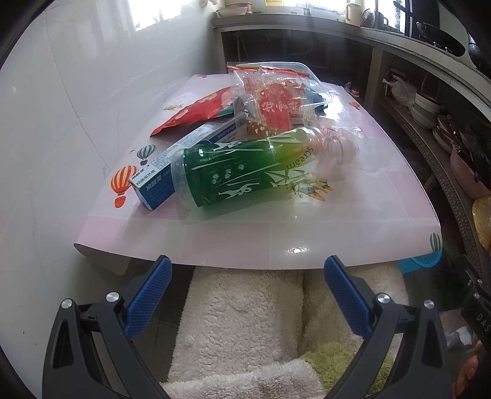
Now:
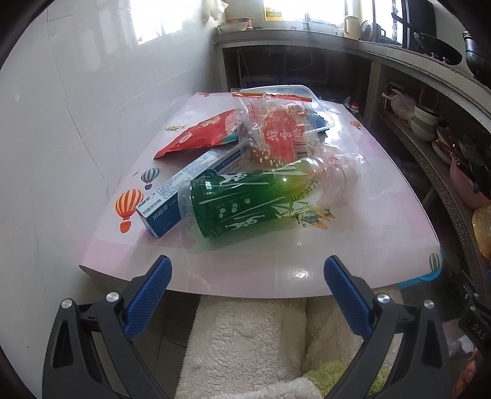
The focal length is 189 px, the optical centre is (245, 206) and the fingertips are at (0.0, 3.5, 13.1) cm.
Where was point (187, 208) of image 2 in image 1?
[180, 177]
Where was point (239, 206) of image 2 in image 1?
[233, 172]
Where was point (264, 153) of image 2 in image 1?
[259, 123]
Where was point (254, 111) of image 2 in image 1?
[250, 84]
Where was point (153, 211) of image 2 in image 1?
[147, 181]
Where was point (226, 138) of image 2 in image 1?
[222, 112]
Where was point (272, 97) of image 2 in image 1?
[268, 70]
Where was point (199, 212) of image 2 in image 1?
[192, 180]
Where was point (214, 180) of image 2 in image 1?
[208, 148]
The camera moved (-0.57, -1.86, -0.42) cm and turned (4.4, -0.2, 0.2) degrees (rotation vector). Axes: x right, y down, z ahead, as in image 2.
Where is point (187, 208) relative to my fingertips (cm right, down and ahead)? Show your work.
In image 1: (180, 177)
Lens distortion: too large to triangulate
Depth: about 17.9 cm
Right of the camera = (x - centre x) * depth / focal length = (187 - 245) * 17.9 / 189 = -5.5 cm
Down from the camera = (y - centre y) * depth / focal length = (208 - 206) * 17.9 / 189 = 0.2 cm
From the fingertips = (right, down, depth) - fingertips = (-5.5, 0.2, 17.9) - (0.0, 3.5, 13.1) = (-5.5, -3.3, 4.8) cm
Would the fingertips close on that exact spot? no
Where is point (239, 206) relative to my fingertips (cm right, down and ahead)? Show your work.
In image 1: (233, 172)
Lens distortion: small
Without the rotation = (233, 172) rotated by (-4.4, 0.2, -0.2) degrees = (234, 187)
Disparity in y = 187 - 206 = -19 px
Pixels from centre = 187 - 206 = -19 px
Depth = (focal length * move down - pixels from centre * move ahead) / disparity = (189 * (-1.86) - (-19) * (-0.42)) / (-19) = (-351.54 - 7.98) / (-19) = -359.52 / (-19) = 18.9 cm
Right of the camera = (x - centre x) * depth / focal length = (239 - 245) * 18.9 / 189 = -0.6 cm
Down from the camera = (y - centre y) * depth / focal length = (206 - 206) * 18.9 / 189 = 0.0 cm
From the fingertips = (right, down, depth) - fingertips = (-0.6, 0.0, 18.9) - (0.0, 3.5, 13.1) = (-0.6, -3.5, 5.8) cm
Would the fingertips close on that exact spot? no
